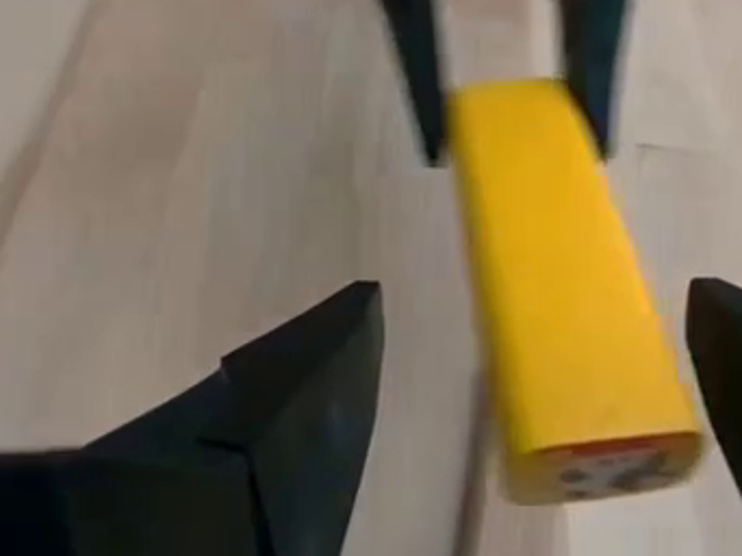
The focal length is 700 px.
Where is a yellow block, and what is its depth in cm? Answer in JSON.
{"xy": [595, 409], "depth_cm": 8.8}
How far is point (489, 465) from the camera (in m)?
0.221
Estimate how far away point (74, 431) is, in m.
0.201
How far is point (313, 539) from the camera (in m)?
0.075
